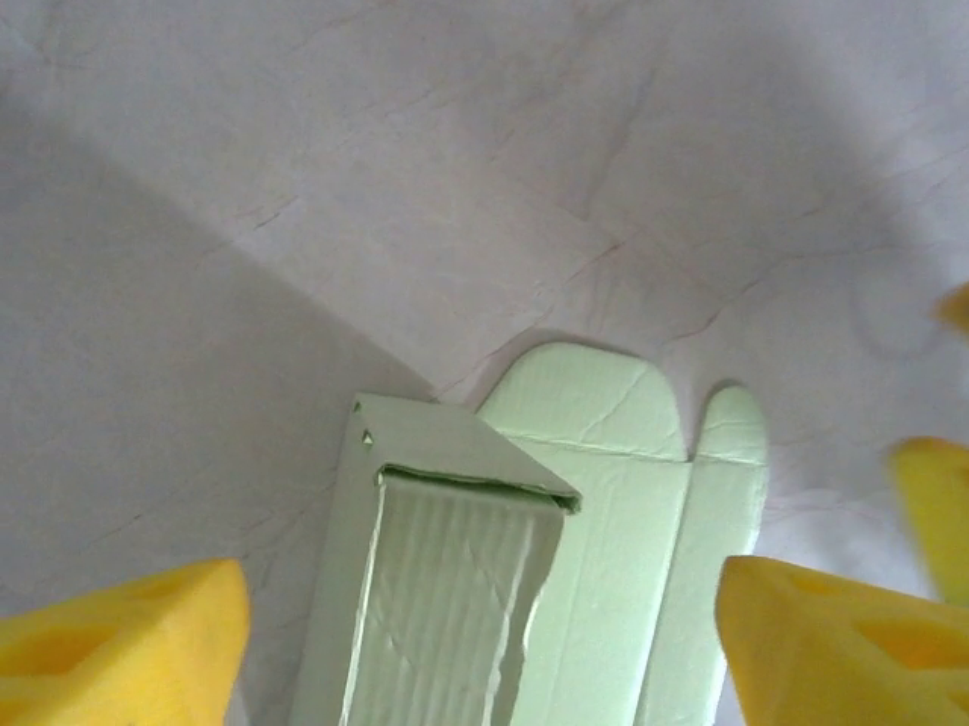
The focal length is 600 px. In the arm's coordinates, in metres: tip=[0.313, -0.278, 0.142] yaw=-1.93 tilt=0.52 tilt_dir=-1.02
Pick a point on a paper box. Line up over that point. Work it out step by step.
Paper box: pixel (606, 499)
Spot straight below the gripper: (445, 548)
Error right in the picture ≈ 0.097 m
Error up in the picture ≈ -0.027 m (measured in the arm's xy plane; from this camera angle, the point appears above the landing spot)
Picture right, in the arm's axes = (cos(yaw), sin(yaw)) = (cos(-1.93), sin(-1.93)) = (-0.352, -0.936)
Picture up, in the arm's axes = (-sin(yaw), cos(yaw)) = (0.936, -0.352)
Move = error right · picture right + error up · picture up = 0.097 · (-0.352, -0.936) + (-0.027) · (0.936, -0.352) = (-0.059, -0.081) m
Goal = tip + move = (0.313, -0.278) + (-0.059, -0.081) = (0.254, -0.359) m
Distance to move = √((-0.059)² + (-0.081)²) = 0.100 m
Lined up before moving (within 0.02 m)? 0.100 ≥ 0.02, so no
